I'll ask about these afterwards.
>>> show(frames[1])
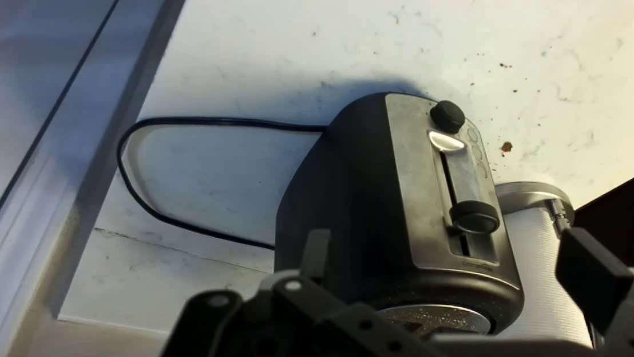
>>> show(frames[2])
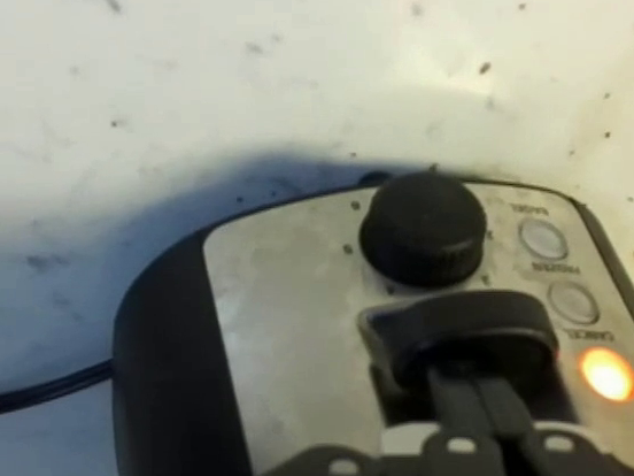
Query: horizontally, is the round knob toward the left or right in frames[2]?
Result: right
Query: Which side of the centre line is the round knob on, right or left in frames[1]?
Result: right
